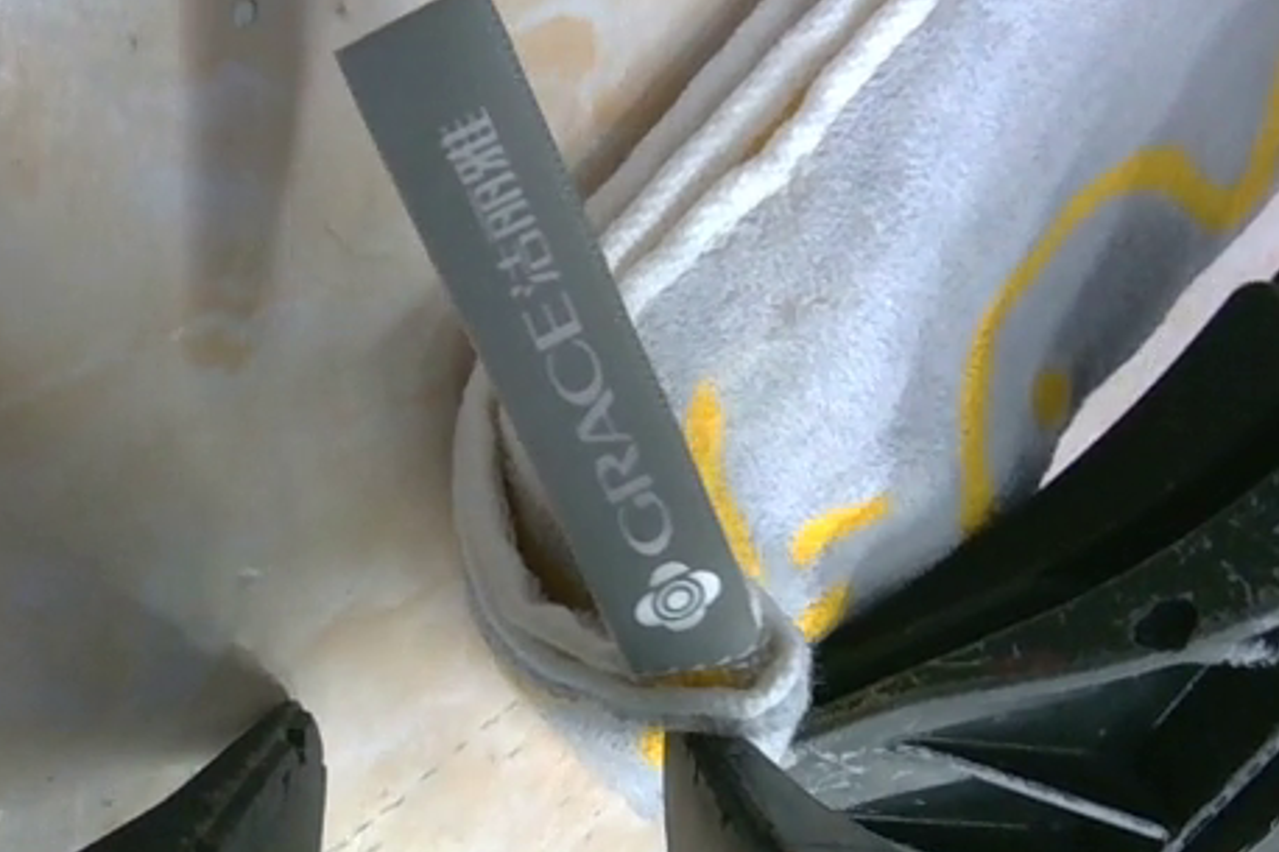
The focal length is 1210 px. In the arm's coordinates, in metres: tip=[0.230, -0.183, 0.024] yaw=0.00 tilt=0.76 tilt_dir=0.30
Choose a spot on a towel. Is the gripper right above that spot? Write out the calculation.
Towel: at (1015, 99)
Spot straight below the gripper: (401, 661)
Error right in the image ≈ 0.097 m
Error up in the image ≈ 0.058 m
Image right, in the arm's axes = (cos(yaw), sin(yaw)) = (cos(0.00), sin(0.00)) = (1.000, 0.000)
Image up, in the arm's axes = (-sin(yaw), cos(yaw)) = (0.000, 1.000)
Move = error right × image right + error up × image up = 0.097 × (1.000, 0.000) + 0.058 × (0.000, 1.000) = (0.097, 0.058) m
Target = tip + move = (0.230, -0.183) + (0.097, 0.058) = (0.327, -0.125) m
Length of the move = √(0.097² + 0.058²) = 0.113 m
Lined up (within 0.02 m)? 0.113 ≥ 0.02, so no
